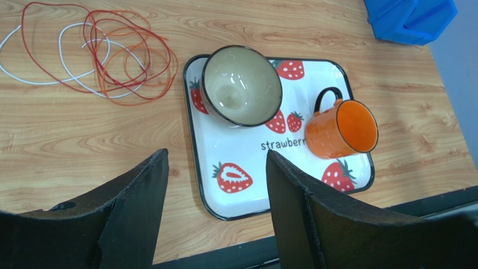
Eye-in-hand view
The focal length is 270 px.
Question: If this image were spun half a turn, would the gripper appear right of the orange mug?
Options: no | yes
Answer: yes

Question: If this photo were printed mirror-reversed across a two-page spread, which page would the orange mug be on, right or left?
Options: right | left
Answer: left

